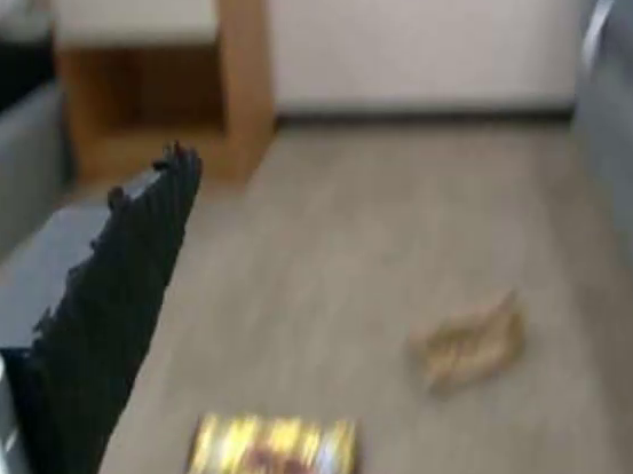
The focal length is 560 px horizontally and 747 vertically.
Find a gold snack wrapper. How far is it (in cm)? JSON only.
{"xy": [251, 460], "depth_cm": 67.2}
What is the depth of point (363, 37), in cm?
148.9
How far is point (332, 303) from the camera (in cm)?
93.2
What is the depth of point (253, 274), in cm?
100.8
